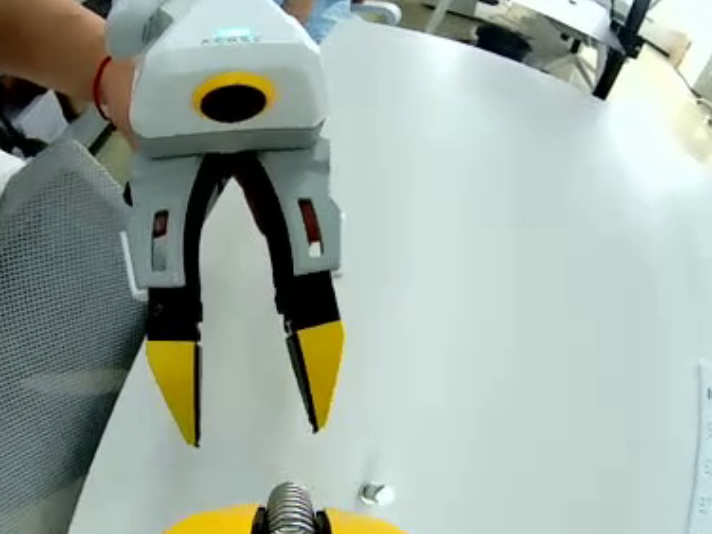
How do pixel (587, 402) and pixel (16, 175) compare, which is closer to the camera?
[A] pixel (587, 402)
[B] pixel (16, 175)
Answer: B
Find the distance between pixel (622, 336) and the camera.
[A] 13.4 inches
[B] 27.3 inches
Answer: A
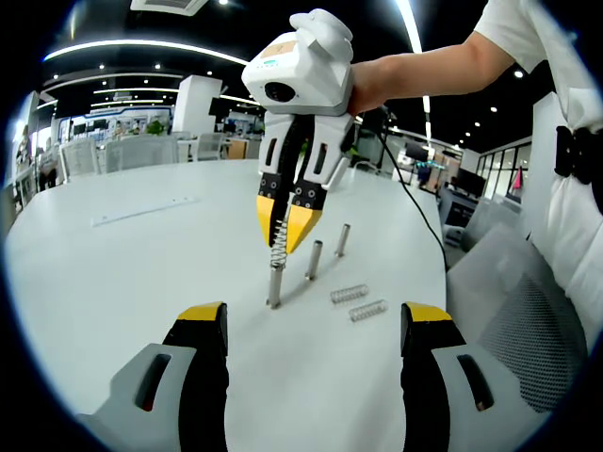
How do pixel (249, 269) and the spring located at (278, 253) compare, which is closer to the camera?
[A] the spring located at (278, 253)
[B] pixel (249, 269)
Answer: A
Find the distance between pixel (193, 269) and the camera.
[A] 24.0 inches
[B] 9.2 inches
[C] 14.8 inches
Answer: B
